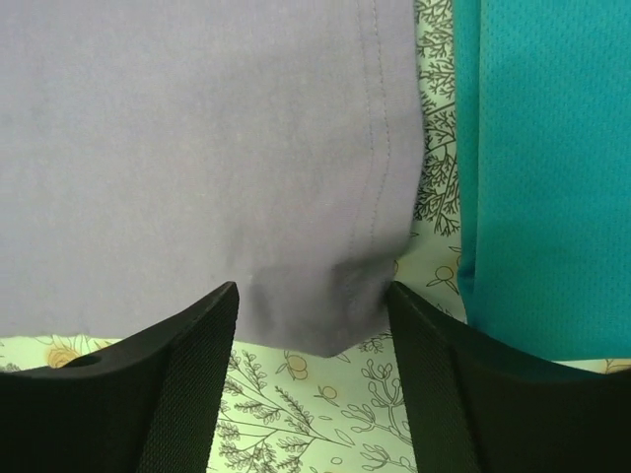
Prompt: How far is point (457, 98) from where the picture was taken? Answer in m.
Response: ~0.12 meters

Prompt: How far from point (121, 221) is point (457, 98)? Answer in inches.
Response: ~6 inches

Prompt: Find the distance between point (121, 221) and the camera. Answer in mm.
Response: ~187 millimeters

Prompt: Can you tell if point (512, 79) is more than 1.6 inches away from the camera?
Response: yes

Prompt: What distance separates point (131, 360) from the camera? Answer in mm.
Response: ~75 millimeters

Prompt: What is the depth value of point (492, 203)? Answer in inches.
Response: ~4 inches

